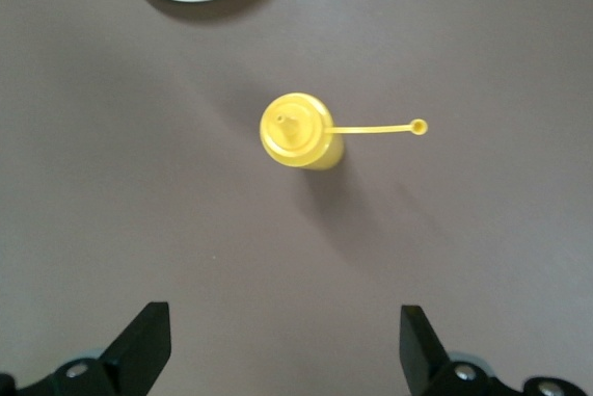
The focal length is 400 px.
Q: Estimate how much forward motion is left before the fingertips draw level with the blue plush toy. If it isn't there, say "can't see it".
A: can't see it
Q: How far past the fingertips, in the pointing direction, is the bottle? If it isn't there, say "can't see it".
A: Approximately 0.088 m
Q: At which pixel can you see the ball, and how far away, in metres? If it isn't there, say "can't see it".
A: can't see it
